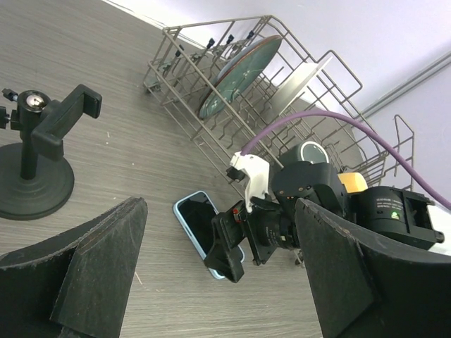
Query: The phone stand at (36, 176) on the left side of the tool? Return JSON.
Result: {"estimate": true}
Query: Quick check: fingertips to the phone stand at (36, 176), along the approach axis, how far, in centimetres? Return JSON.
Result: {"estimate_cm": 14.9}
